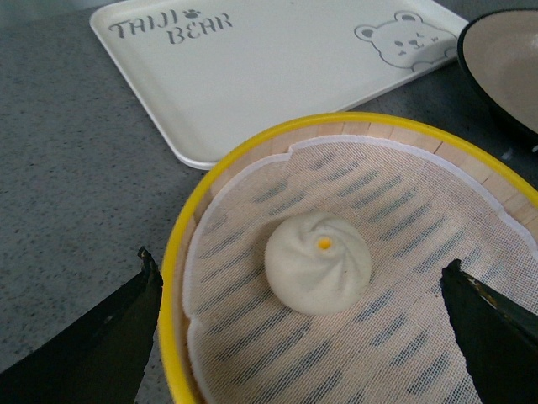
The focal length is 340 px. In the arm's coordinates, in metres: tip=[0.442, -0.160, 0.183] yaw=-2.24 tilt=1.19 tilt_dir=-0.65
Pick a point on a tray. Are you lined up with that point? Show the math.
Tray: at (219, 71)
Going straight down, the gripper lands at: (290, 355)
Error right in the picture ≈ -0.061 m
Error up in the picture ≈ 0.267 m
Picture right, in the arm's axes = (cos(yaw), sin(yaw)) = (cos(-2.24), sin(-2.24)) = (-0.620, -0.784)
Picture up, in the arm's axes = (-sin(yaw), cos(yaw)) = (0.784, -0.620)
Move = error right × picture right + error up × picture up = -0.061 × (-0.620, -0.784) + 0.267 × (0.784, -0.620) = (0.247, -0.118) m
Goal = tip + move = (0.442, -0.160) + (0.247, -0.118) = (0.689, -0.278) m
Length of the move = √(0.247² + (-0.118)²) = 0.274 m
Lined up (within 0.02 m)? 0.274 ≥ 0.02, so no
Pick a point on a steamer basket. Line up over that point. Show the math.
Steamer basket: at (518, 197)
Going straight down, the gripper lands at: (290, 355)
Error right in the picture ≈ 0.138 m
Error up in the picture ≈ 0.082 m
Picture right, in the arm's axes = (cos(yaw), sin(yaw)) = (cos(-2.24), sin(-2.24)) = (-0.620, -0.784)
Picture up, in the arm's axes = (-sin(yaw), cos(yaw)) = (0.784, -0.620)
Move = error right × picture right + error up × picture up = 0.138 × (-0.620, -0.784) + 0.082 × (0.784, -0.620) = (-0.021, -0.159) m
Goal = tip + move = (0.442, -0.160) + (-0.021, -0.159) = (0.421, -0.319) m
Length of the move = √((-0.021)² + (-0.159)²) = 0.160 m
Already lined up (within 0.02 m)? 0.160 ≥ 0.02, so no
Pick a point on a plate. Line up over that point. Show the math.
Plate: at (498, 44)
Going straight down, the gripper lands at: (290, 355)
Error right in the picture ≈ 0.215 m
Error up in the picture ≈ 0.286 m
Picture right, in the arm's axes = (cos(yaw), sin(yaw)) = (cos(-2.24), sin(-2.24)) = (-0.620, -0.784)
Picture up, in the arm's axes = (-sin(yaw), cos(yaw)) = (0.784, -0.620)
Move = error right × picture right + error up × picture up = 0.215 × (-0.620, -0.784) + 0.286 × (0.784, -0.620) = (0.091, -0.346) m
Goal = tip + move = (0.442, -0.160) + (0.091, -0.346) = (0.533, -0.506) m
Length of the move = √(0.091² + (-0.346)²) = 0.358 m
Already lined up (within 0.02 m)? 0.358 ≥ 0.02, so no
